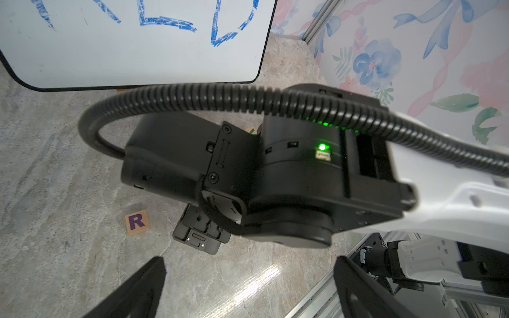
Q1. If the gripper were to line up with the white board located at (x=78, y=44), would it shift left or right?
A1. Left

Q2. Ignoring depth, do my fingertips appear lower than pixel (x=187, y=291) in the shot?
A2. No

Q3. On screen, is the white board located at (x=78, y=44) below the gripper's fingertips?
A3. No

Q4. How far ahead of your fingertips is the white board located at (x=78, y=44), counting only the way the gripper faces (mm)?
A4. 232 mm

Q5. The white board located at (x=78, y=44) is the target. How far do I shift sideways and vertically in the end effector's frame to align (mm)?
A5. 243 mm to the left, 114 mm up

